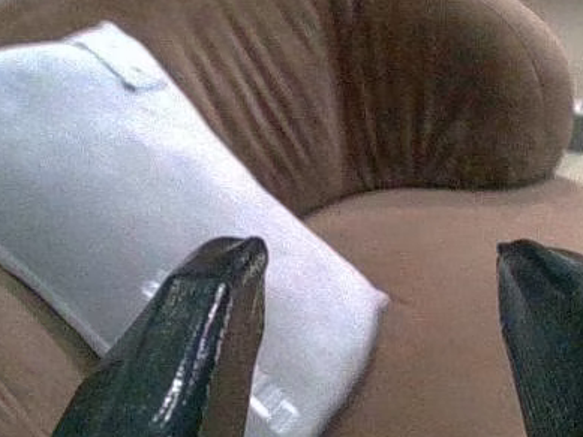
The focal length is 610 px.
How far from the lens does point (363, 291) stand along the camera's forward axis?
23.60 inches

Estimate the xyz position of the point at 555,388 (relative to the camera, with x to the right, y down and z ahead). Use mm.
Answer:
(33, 21, 75)

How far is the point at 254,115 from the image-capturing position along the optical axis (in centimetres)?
77.4

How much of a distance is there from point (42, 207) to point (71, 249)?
37 millimetres

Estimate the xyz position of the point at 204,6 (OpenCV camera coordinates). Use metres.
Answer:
(-0.106, -0.263, 0.763)

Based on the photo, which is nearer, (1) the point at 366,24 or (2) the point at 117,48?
(2) the point at 117,48

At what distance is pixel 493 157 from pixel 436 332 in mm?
317

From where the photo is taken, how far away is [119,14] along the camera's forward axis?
713 mm

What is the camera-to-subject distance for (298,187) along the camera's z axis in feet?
2.687

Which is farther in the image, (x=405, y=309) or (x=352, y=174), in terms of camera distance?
(x=352, y=174)

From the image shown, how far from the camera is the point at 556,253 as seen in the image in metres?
0.088

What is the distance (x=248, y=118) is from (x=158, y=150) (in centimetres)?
27.2

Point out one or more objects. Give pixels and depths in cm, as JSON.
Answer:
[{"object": "grey pillow", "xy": [75, 181], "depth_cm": 47.3}]

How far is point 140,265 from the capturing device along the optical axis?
47.5 centimetres

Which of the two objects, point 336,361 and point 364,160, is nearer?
point 336,361

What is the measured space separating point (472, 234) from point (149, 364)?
2.311 ft

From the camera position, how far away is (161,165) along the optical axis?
1.669 feet

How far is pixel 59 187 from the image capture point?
469 millimetres
